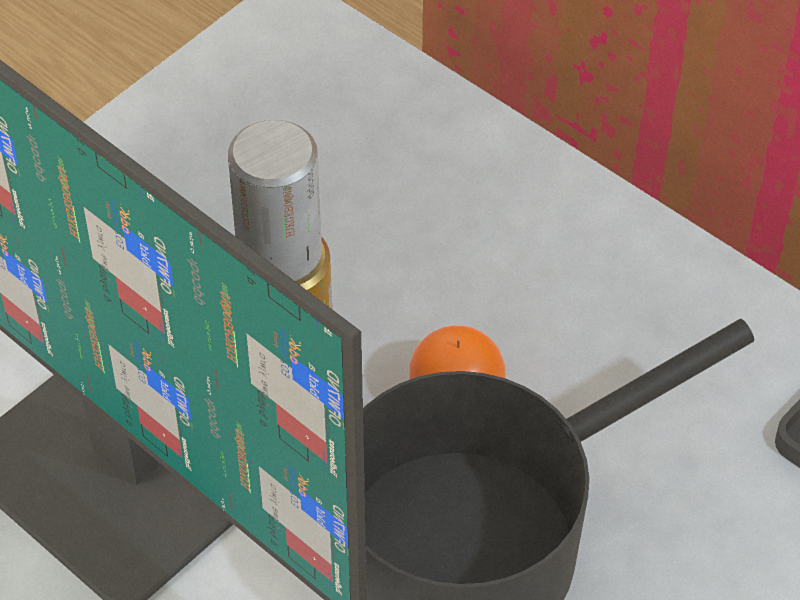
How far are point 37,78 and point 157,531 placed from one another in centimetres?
142.0

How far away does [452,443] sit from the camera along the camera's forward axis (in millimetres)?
1777

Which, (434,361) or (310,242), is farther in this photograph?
(434,361)

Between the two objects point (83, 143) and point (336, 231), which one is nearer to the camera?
point (83, 143)

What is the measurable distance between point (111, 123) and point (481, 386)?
1.709 feet

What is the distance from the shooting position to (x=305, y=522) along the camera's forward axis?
4.971 feet

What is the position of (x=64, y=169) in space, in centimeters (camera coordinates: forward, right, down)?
(143.7, -22.9, -8.9)

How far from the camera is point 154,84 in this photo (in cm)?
205.4

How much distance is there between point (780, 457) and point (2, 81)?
75.2 centimetres

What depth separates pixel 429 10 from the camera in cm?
244.4

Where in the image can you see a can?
(277, 194)

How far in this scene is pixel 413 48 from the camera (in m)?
2.085

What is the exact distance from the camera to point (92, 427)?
1.752 meters

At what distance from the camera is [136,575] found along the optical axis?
1.708 metres

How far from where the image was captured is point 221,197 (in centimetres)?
196.6

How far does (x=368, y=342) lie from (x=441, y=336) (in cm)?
10.7

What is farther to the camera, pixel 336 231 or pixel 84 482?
pixel 336 231

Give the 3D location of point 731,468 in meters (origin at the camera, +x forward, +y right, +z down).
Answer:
(1.784, 0.281, 0.143)
